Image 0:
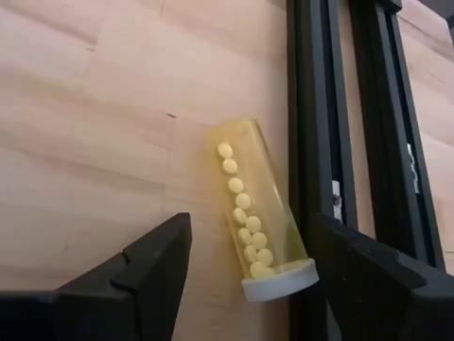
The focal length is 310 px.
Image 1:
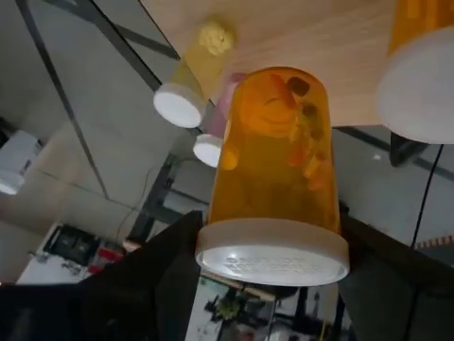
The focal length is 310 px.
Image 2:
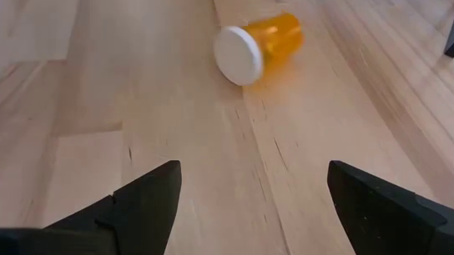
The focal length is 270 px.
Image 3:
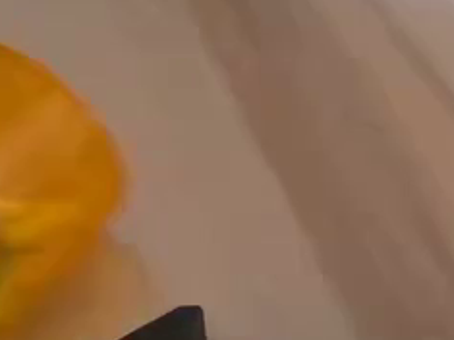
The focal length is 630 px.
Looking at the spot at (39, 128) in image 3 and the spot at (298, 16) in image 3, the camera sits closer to the spot at (39, 128) in image 3.
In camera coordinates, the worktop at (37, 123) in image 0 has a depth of 99 mm.
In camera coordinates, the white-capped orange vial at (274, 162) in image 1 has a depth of 93 mm.
